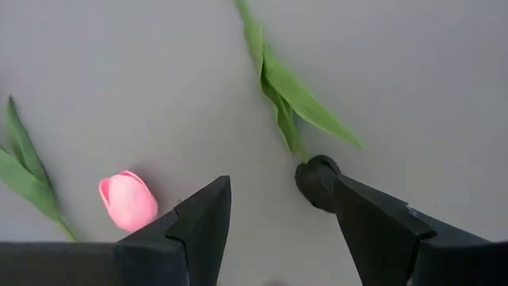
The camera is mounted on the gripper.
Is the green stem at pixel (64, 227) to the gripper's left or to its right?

Left

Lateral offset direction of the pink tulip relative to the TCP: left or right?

Left

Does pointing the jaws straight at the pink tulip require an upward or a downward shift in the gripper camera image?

Down

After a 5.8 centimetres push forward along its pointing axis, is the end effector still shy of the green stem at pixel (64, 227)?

Yep

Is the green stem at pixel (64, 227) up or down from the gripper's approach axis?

Down

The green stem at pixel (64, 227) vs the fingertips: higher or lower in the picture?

Lower

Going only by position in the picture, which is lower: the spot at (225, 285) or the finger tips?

The spot at (225, 285)

